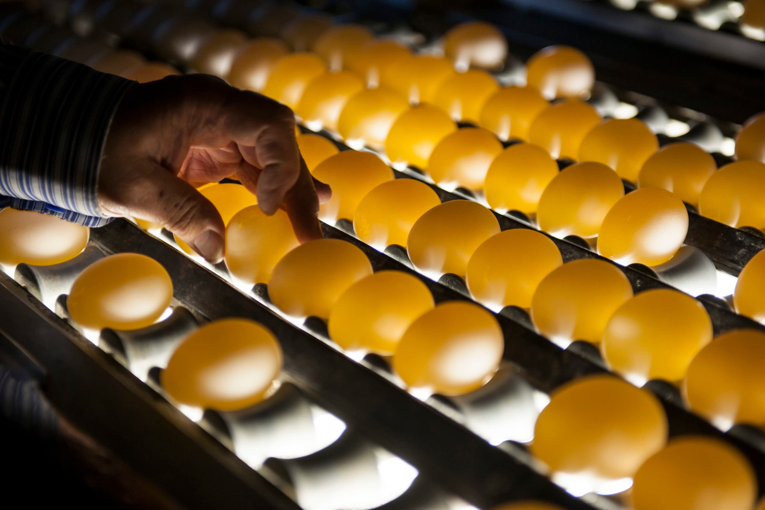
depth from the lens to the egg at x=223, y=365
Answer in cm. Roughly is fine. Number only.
45
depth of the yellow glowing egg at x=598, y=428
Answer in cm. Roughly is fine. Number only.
41
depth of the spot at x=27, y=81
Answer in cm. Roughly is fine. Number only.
52
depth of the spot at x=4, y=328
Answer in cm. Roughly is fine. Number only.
49
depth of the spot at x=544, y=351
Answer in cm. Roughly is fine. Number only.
47
